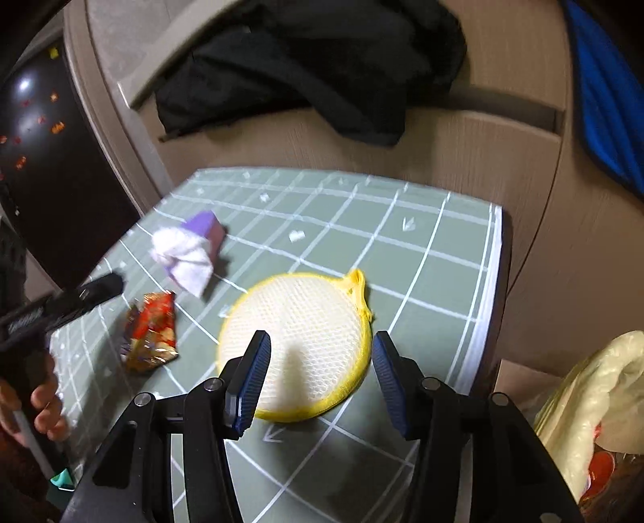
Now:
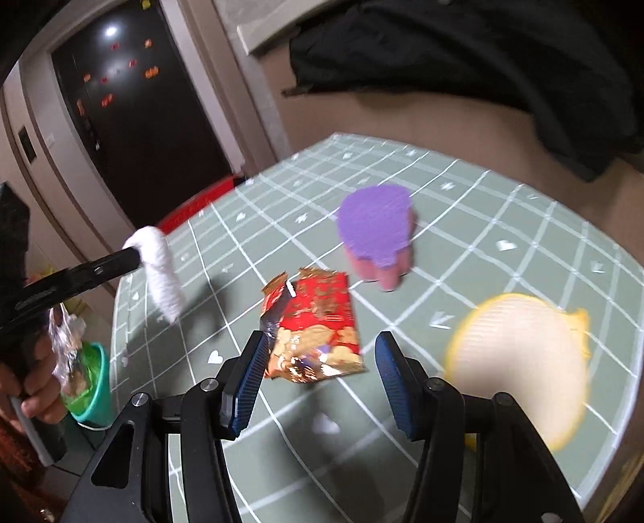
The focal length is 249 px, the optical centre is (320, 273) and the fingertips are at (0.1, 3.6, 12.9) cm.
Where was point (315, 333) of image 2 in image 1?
[149, 336]
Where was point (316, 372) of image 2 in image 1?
[149, 362]
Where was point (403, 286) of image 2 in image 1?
[213, 292]
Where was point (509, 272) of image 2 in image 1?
[295, 258]
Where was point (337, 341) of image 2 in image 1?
[159, 339]
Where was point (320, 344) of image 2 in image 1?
[151, 343]
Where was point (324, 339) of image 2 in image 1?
[153, 339]
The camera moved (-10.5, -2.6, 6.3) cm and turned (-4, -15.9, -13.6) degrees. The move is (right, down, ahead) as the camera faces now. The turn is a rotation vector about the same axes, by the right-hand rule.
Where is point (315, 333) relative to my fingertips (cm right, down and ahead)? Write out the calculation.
Same point in image 1: (149, 336)
Lens distortion: too large to triangulate
Estimated depth ~ 15.6 cm
Right of the camera = (x - centre x) * depth / focal length = (315 - 320) * 15.6 / 249 = -0.3 cm
Down from the camera = (y - centre y) * depth / focal length = (333 - 273) * 15.6 / 249 = 3.8 cm
Offset = (right, down, depth) - fingertips = (-0.3, 3.8, 15.6) - (0.1, 3.6, 12.9) = (-0.4, 0.2, 2.7) cm
Between the fingers? no
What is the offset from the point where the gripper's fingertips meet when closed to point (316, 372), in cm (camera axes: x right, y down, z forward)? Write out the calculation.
Same point in image 1: (149, 362)
Lens distortion: too large to triangulate
Estimated depth ~ 14.2 cm
Right of the camera ~ -0.2 cm
Down from the camera ~ 6.0 cm
Offset = (right, down, depth) - fingertips = (-0.2, 6.0, 14.2) - (0.1, 3.6, 12.9) = (-0.3, 2.4, 1.3) cm
Between the fingers? no
